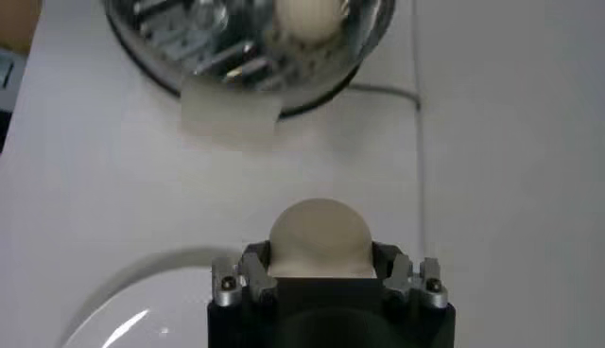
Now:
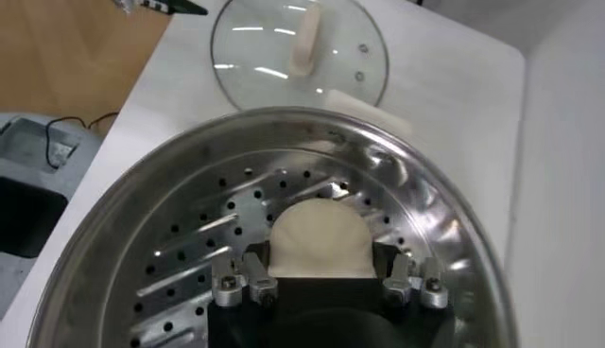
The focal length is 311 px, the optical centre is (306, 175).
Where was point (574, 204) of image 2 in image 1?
out of view
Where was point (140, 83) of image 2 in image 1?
out of view
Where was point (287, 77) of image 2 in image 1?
out of view
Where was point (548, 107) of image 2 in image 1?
out of view
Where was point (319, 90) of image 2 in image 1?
out of view
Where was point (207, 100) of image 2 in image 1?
out of view
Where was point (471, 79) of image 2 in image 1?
out of view
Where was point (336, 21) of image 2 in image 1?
out of view
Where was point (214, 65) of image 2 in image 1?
out of view
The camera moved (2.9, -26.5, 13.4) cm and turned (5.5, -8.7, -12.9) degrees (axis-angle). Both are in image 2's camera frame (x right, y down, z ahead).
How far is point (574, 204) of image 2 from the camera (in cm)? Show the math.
Same point in image 1: out of view, so can't triangulate
Estimated depth ≈ 39.8 cm
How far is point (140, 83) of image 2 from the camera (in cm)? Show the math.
Same point in image 1: out of view, so can't triangulate
Estimated depth ≈ 43.8 cm
